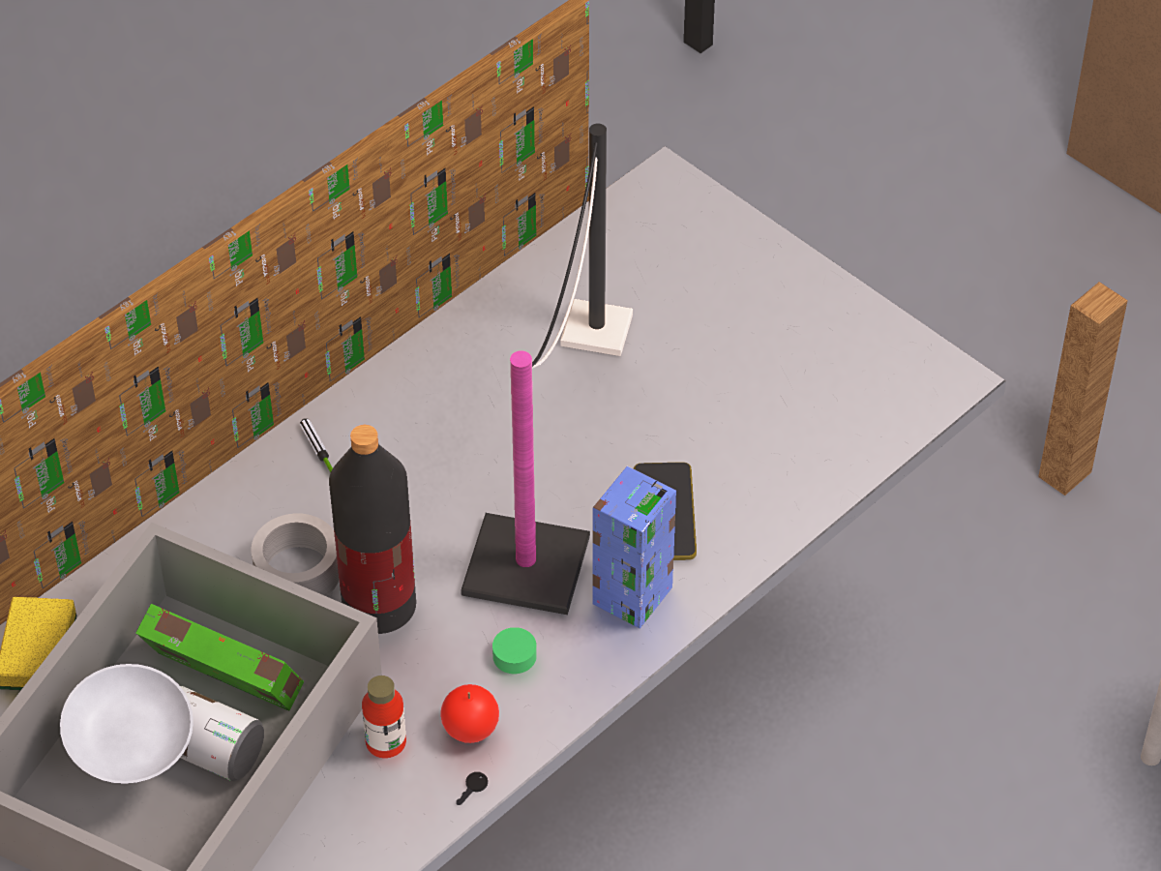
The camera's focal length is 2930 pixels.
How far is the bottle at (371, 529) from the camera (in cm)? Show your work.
Actual span ≈ 8.7 cm
Endpoints: (334, 533), (411, 525)
Span in the image = √((411 − 334)² + (533 − 525)²) = 77 px
Depth = focal length × actual span / span in the image = 2930 × 8.7 / 77 = 331.1 cm
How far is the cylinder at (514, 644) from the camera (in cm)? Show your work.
Actual span ≈ 5.6 cm
Endpoints: (514, 627), (514, 673)
Span in the image = 673 − 627 = 46 px
Depth = focal length × actual span / span in the image = 2930 × 5.6 / 46 = 356.7 cm
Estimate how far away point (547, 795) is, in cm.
412.0
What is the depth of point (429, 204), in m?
3.912
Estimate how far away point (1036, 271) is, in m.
4.764
